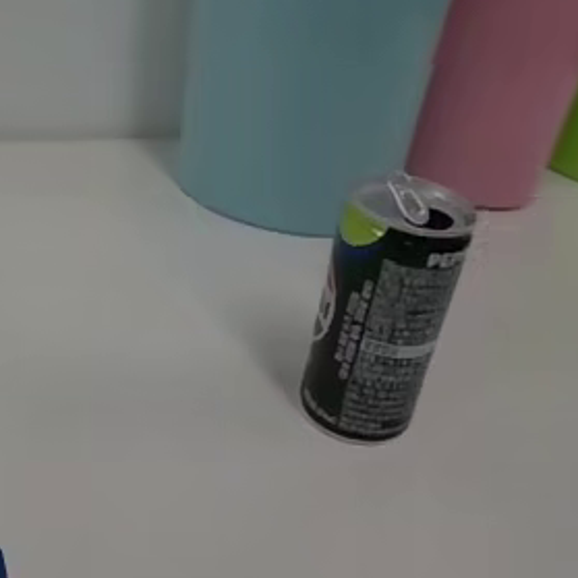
[request] Looking at the picture, what's the actual width of the can seen at (386, 309) in centimeters? Roughly is fine.
[reply] 5 centimetres
[request] I want to know how far the can seen at (386, 309) is from the camera. (in centimeters) Roughly is fine.
[reply] 31 centimetres
[request] The can seen at (386, 309) — real length in centimeters? Roughly is fine.
[reply] 11 centimetres
